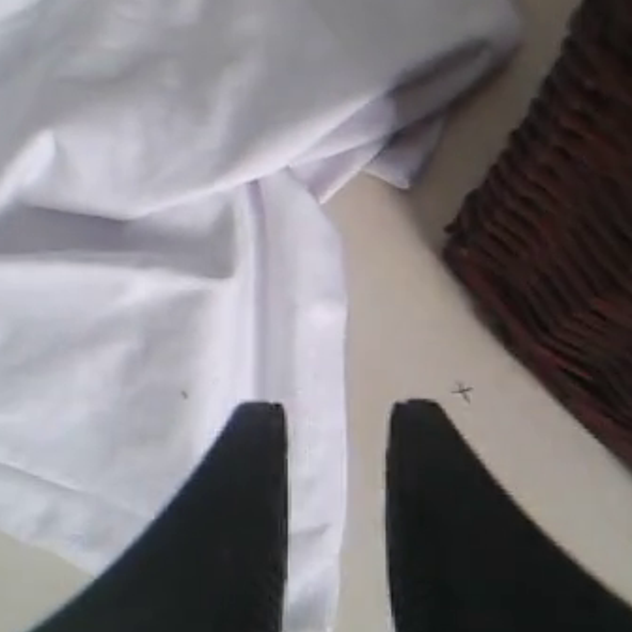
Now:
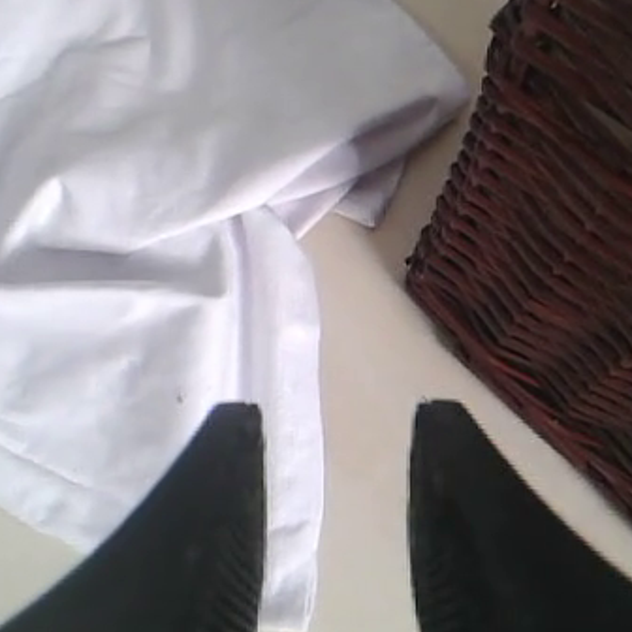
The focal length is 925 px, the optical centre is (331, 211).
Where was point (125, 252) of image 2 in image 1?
[129, 212]
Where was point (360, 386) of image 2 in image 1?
[388, 369]
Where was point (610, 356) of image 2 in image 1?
out of view
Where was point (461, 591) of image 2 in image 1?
on the gripper
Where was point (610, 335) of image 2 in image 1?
out of view
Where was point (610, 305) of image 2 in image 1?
out of view
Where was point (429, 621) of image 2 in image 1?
on the gripper
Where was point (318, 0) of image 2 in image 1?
out of view
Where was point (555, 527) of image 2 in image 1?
on the gripper
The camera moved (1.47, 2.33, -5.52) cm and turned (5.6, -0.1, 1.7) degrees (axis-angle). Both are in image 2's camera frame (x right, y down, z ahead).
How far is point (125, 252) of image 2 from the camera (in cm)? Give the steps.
In image 1: (129, 212)
Lens distortion: small
Without the rotation = (129, 212) rotated by (-5.6, 0.1, -1.7) degrees = (131, 309)
Shift in y = 309 - 252 = 57 px
Pixels from centre = 309 - 211 = 98 px
Depth = (focal length · move down - pixels from centre · move ahead) / shift = (925 · 2.33 - 98 · (-5.52)) / 57 = (2155.25 - (-540.96)) / 57 = 2696.21 / 57 = 47.3 cm
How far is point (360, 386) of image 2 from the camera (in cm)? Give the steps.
In image 1: (388, 369)
Lens distortion: small
Without the rotation = (388, 369) rotated by (-5.6, 0.1, -1.7) degrees = (397, 462)
Shift in y = 462 - 386 = 76 px
Pixels from centre = 462 - 211 = 251 px
Depth = (focal length · move down - pixels from centre · move ahead) / shift = (925 · 2.33 - 251 · (-5.52)) / 76 = (2155.25 - (-1385.52)) / 76 = 3540.77 / 76 = 46.6 cm
